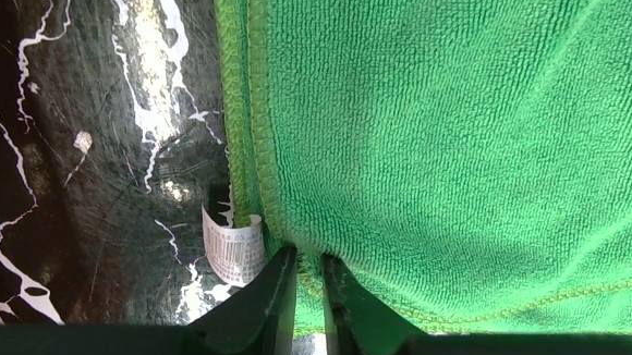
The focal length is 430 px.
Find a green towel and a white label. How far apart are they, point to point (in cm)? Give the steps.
Green towel: pixel (444, 106), depth ≈ 12.1 cm
White label: pixel (235, 252), depth ≈ 13.8 cm
Difference in the image plane ≈ 7.6 cm
Depth difference = 13.8 − 12.1 = 1.7 cm
Total distance = √(difference in the image plane² + depth difference²) = √(7.6² + 1.7²) = 7.8 cm
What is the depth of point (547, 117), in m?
0.125
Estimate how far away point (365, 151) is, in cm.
12.7
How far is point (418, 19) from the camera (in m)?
0.109
